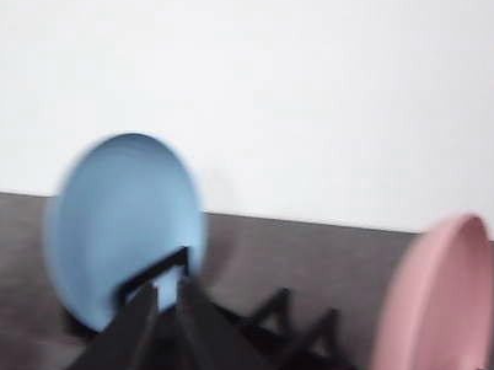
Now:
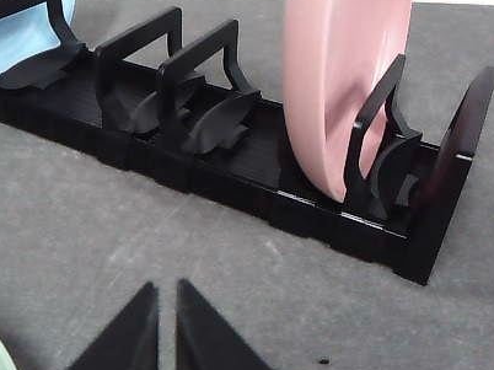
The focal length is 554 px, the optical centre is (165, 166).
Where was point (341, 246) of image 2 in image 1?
out of view
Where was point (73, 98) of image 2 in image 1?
hidden
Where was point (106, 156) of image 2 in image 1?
out of view
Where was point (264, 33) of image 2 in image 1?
[364, 277]
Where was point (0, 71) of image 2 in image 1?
hidden
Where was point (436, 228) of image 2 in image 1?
out of view
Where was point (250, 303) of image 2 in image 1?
out of view
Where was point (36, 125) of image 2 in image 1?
out of view
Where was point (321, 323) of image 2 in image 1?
out of view
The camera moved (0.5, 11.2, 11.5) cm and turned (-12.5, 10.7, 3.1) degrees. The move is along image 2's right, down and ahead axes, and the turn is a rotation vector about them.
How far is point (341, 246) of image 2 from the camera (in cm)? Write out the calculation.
In image 1: out of view, so can't triangulate
Depth ≈ 30.8 cm
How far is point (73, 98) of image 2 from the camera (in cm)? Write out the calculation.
In image 1: hidden, so can't triangulate
Depth ≈ 43.0 cm
